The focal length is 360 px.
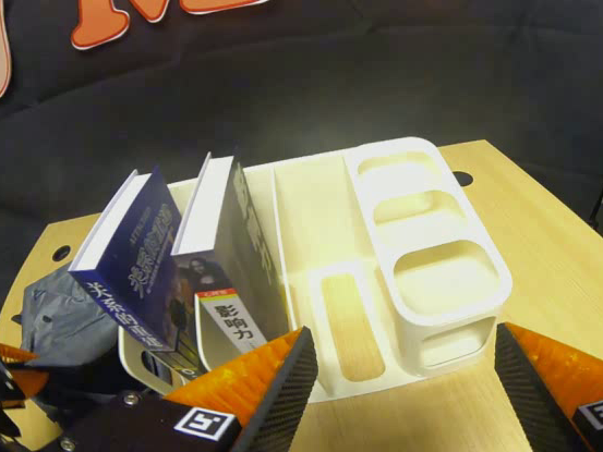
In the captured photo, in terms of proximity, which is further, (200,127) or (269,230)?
(200,127)

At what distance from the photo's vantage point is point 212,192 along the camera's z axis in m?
0.27

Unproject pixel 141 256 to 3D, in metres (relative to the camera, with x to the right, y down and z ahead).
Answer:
(-0.136, 0.031, 0.272)

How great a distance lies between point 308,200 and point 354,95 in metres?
0.31

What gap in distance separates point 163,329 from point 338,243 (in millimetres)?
273

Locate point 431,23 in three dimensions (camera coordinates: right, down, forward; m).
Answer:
(0.207, -0.404, 0.487)

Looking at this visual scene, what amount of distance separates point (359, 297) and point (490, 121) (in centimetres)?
52.3

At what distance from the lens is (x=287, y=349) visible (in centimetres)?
13.6

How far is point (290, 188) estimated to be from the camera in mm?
412

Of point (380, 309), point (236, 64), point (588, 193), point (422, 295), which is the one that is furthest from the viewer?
point (588, 193)

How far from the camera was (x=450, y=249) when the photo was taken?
28.8 cm

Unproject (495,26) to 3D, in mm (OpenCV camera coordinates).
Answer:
(341, -425, 478)

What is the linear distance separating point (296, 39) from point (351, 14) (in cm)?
10.6

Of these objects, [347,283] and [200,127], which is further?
[200,127]

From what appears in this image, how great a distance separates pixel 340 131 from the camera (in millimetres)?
647

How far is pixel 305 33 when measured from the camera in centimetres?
50.8

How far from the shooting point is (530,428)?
7.8cm

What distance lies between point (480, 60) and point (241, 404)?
27.75 inches

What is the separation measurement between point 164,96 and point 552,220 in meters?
0.72

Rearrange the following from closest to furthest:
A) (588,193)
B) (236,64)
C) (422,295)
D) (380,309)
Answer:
(422,295)
(380,309)
(236,64)
(588,193)

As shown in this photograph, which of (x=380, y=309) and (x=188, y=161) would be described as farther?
(x=188, y=161)

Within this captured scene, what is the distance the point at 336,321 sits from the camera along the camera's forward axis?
42.3cm

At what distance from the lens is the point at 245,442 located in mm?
75
